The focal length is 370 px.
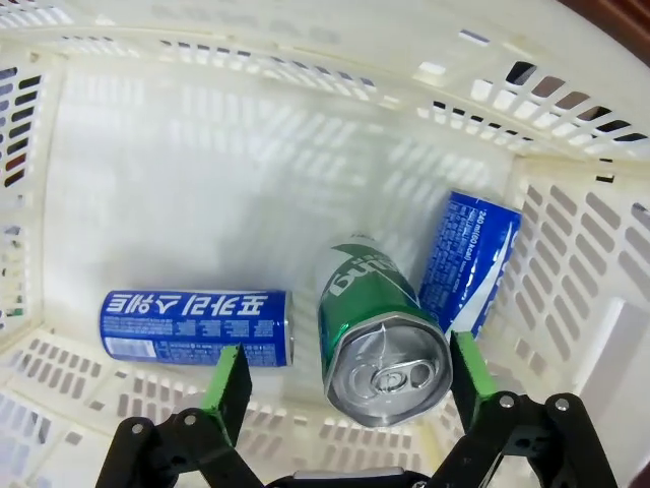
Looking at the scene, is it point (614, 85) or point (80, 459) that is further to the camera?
point (80, 459)

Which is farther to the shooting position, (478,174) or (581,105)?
(478,174)

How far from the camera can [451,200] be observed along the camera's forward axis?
230mm

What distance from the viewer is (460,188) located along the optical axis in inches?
9.73

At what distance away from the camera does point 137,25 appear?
0.13 meters

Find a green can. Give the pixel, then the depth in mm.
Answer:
(376, 329), 128 mm

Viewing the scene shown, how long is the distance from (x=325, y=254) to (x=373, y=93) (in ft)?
0.34

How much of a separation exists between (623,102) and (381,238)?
18.8cm

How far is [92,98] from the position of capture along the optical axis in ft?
0.73

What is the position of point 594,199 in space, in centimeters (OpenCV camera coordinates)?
(14.1, -2.7, 15.7)

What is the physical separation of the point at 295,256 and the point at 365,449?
0.16m

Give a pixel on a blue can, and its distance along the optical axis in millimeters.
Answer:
(195, 327), 216 millimeters

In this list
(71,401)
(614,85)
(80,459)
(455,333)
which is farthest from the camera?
(71,401)

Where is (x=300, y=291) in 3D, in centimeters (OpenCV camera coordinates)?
(-2.0, 2.9, 26.2)

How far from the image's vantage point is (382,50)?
0.12 meters

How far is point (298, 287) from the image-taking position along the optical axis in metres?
0.26

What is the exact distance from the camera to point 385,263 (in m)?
0.18

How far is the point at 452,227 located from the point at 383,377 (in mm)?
126

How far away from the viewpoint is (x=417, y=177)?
245mm
